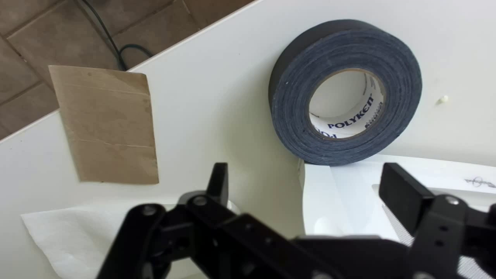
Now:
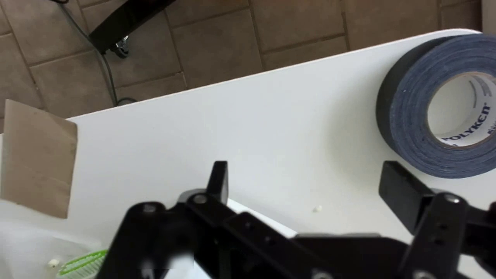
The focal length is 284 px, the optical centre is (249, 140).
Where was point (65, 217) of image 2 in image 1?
[157, 182]
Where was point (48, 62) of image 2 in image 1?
[25, 26]
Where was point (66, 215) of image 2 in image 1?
[158, 180]
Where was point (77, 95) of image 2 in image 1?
[72, 57]
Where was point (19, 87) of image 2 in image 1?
[6, 64]
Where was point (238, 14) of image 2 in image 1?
out of view
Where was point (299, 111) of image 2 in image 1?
out of view
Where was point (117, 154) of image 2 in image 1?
[200, 98]
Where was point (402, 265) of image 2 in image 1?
on the gripper
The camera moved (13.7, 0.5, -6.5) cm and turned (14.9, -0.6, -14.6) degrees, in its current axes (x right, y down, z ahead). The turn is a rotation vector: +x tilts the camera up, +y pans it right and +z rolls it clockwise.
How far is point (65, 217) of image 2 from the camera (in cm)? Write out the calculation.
Match in image 1: (157, 182)
Lens distortion: small
With the camera's turn undone = (157, 182) rotated by (-14.9, 0.6, 14.6) degrees = (137, 234)
Parallax in x = 137 - 65 = 72 px
Pixels from centre = 137 - 249 = -112 px
Depth = (focal length × move right - pixels from centre × move ahead) / parallax = (284 × 13.7 - (-112) × (-6.5)) / 72 = (3890.8 - 728) / 72 = 3162.8 / 72 = 43.9 cm
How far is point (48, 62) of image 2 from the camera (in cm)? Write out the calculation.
Match in image 1: (25, 26)
Lens distortion: small
With the camera's turn undone = (25, 26) rotated by (-14.9, 0.6, 14.6) degrees = (72, 59)
Parallax in x = 72 - 48 = 24 px
Pixels from centre = 72 - 249 = -177 px
Depth = (focal length × move right - pixels from centre × move ahead) / parallax = (284 × 13.7 - (-177) × (-6.5)) / 24 = (3890.8 - 1150.5) / 24 = 2740.3 / 24 = 114.2 cm
